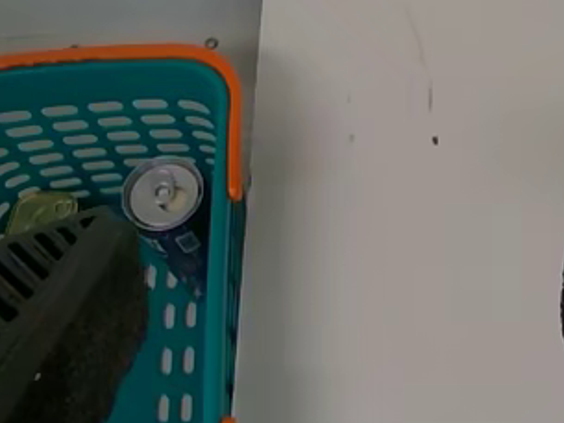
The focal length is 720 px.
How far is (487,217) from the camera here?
0.46 metres

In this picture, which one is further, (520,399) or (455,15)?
(455,15)

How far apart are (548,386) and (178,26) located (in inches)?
19.88

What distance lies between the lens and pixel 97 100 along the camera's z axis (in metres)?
0.55

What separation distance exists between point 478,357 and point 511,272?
5.8cm

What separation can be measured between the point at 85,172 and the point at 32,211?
0.05 m

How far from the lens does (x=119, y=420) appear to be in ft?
1.95

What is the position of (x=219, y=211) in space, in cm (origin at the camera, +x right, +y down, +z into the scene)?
(-3.4, 0.0, 42.2)

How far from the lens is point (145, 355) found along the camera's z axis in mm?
612

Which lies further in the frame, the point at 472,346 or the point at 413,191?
the point at 413,191

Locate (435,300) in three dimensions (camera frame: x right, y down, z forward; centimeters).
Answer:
(9.6, 5.5, 44.5)

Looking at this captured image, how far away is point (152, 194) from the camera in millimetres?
495

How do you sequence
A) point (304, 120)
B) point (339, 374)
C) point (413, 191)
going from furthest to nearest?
point (304, 120), point (413, 191), point (339, 374)

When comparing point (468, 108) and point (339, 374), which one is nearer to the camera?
point (339, 374)

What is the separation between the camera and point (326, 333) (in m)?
0.45

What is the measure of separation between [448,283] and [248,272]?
128 mm

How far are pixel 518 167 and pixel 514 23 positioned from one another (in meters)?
0.12

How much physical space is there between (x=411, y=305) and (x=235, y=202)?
4.93 inches

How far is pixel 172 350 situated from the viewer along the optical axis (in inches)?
23.96

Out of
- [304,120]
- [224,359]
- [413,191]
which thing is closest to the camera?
[224,359]

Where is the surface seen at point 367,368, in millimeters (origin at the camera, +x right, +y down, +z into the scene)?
(52, 94, 438)

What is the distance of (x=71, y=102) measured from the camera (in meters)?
0.55

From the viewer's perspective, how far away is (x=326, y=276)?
465 millimetres
